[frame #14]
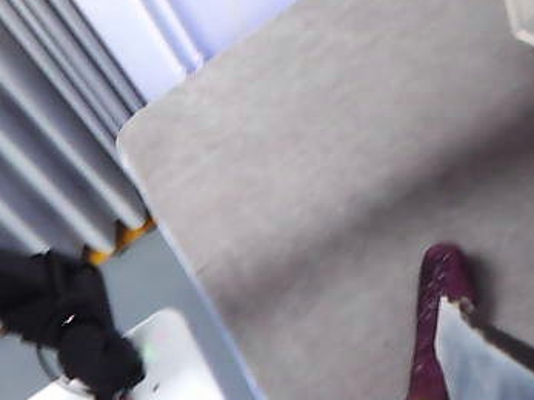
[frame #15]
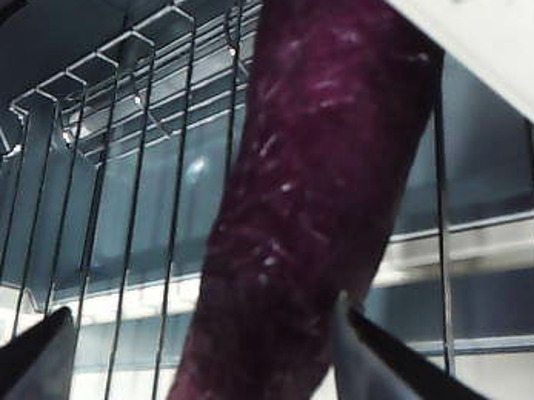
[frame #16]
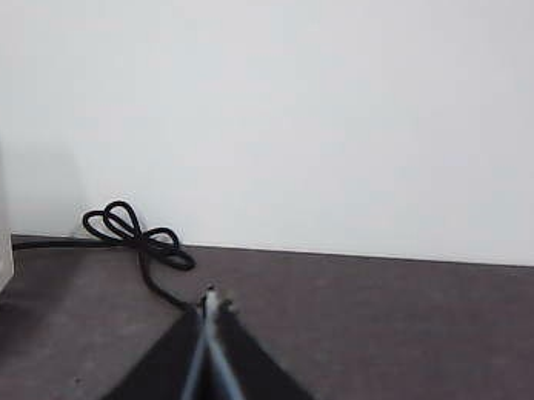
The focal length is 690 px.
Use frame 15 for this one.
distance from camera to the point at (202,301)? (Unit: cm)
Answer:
13.6 centimetres
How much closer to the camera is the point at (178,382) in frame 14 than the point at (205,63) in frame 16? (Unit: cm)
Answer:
15.0 centimetres
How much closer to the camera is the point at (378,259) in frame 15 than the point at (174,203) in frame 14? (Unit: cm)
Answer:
66.5 centimetres
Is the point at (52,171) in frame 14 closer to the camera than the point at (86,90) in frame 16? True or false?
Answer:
false
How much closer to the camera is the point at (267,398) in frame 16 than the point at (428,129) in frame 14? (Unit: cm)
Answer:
62.9 centimetres
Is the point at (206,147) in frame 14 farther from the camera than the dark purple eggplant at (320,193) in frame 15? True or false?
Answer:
true
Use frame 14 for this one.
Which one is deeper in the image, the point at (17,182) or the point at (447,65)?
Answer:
the point at (17,182)
